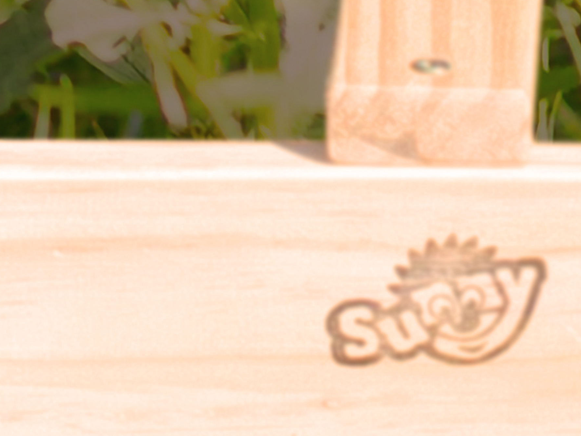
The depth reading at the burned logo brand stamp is 39 cm.
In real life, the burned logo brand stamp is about 5 cm long.
